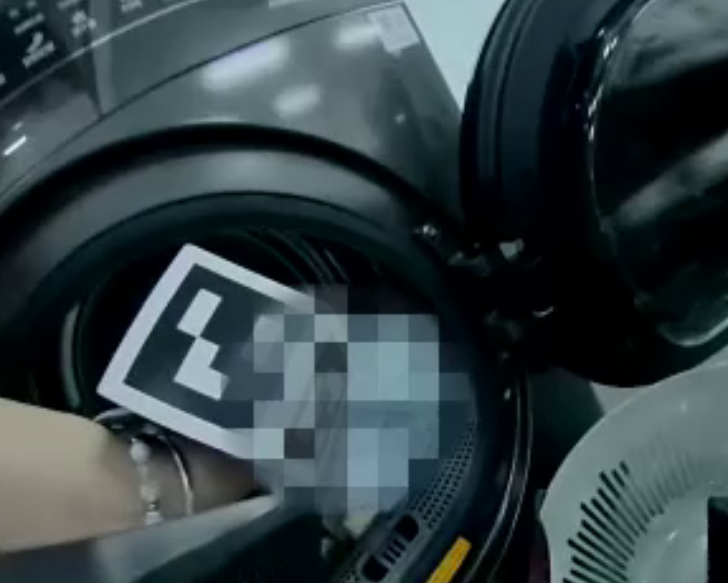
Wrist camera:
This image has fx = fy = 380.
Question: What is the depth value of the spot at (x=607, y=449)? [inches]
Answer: The spot at (x=607, y=449) sits about 12.5 in away.

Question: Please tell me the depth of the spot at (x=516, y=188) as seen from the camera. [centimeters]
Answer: The camera is 24.9 cm from the spot at (x=516, y=188).

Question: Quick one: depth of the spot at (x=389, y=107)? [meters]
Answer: Looks like 0.273 m.

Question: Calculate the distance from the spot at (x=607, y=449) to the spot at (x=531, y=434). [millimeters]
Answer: About 84 mm.

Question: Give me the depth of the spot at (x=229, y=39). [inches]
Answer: Maybe 8.7 in.

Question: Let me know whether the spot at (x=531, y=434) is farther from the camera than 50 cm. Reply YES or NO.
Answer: NO

